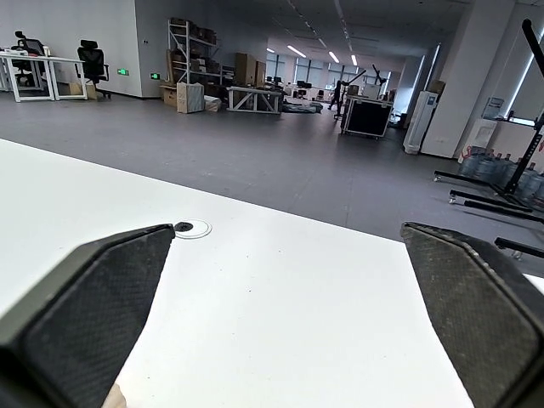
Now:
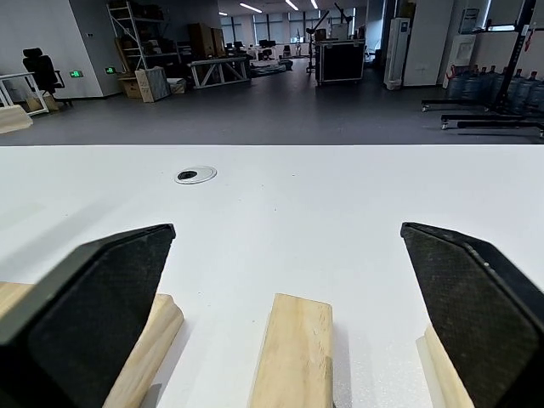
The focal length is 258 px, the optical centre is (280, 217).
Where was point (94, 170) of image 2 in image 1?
[106, 199]
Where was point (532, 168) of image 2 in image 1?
hidden
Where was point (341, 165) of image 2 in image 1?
[322, 251]
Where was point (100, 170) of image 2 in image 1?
[111, 200]
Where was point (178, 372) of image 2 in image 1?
out of view
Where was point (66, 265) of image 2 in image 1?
on the gripper
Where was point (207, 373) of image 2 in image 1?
out of view
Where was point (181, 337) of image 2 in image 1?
out of view
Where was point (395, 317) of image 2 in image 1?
out of view
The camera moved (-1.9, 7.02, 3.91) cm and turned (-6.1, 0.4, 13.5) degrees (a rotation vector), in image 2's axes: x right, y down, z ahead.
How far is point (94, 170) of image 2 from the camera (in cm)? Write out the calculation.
Same point in image 1: (106, 199)
Lens distortion: small
Corrected for the turn = (106, 199) rotated by (6.1, -0.4, -13.5) degrees = (100, 213)
Shift in y = 213 - 170 = 43 px
Pixels from centre = 213 - 217 = -4 px
Depth = (focal length * move down - pixels from centre * move ahead) / shift = (258 * 7.02 - (-4) * 3.91) / 43 = (1811.16 - (-15.64)) / 43 = 1826.8 / 43 = 42.5 cm
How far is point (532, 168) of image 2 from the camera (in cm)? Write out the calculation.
Same point in image 1: hidden, so can't triangulate
Depth ≈ 33.6 cm
